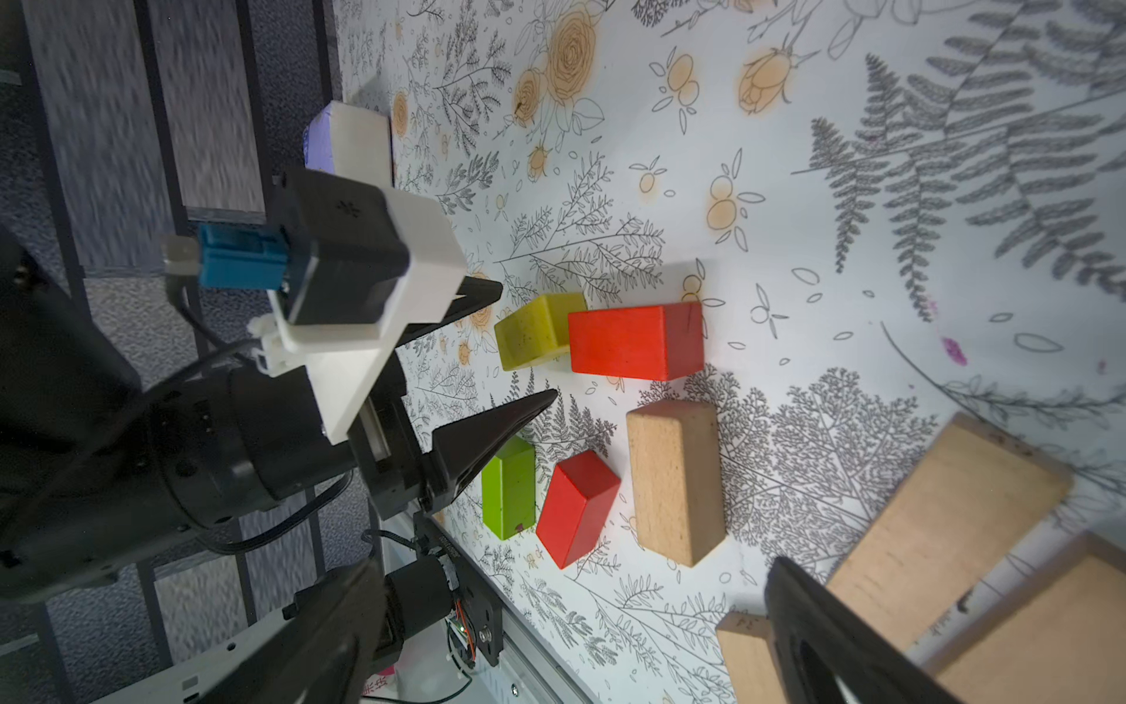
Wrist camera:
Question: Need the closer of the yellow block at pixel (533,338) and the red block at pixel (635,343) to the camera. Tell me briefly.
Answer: Pretty sure it's the red block.

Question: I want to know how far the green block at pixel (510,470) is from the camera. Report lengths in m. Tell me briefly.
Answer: Roughly 0.277 m from the viewpoint.

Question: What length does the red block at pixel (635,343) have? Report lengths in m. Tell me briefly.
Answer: I'd put the red block at pixel (635,343) at 0.062 m.

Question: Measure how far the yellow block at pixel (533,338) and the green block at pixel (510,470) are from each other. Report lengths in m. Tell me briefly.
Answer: About 0.103 m.

